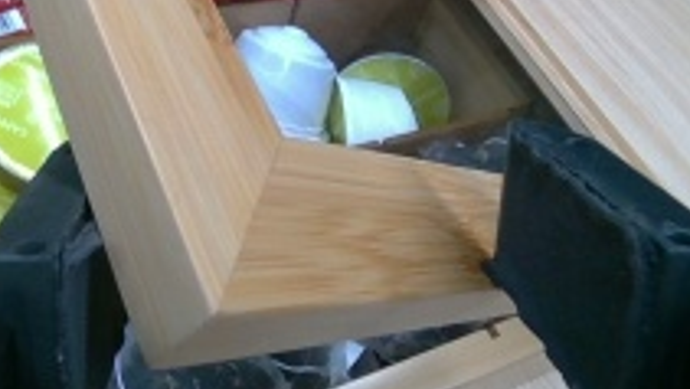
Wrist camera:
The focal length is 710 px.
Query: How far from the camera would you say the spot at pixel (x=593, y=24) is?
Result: 44.8 cm
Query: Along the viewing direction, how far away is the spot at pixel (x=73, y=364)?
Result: 7.0 cm
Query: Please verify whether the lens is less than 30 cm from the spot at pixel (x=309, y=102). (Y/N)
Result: Y
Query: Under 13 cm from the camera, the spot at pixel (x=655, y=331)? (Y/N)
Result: Y
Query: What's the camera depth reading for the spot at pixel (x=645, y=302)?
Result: 7.4 cm
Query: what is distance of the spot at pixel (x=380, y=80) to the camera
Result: 28.2 cm
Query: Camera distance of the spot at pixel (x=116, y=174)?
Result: 7.7 cm
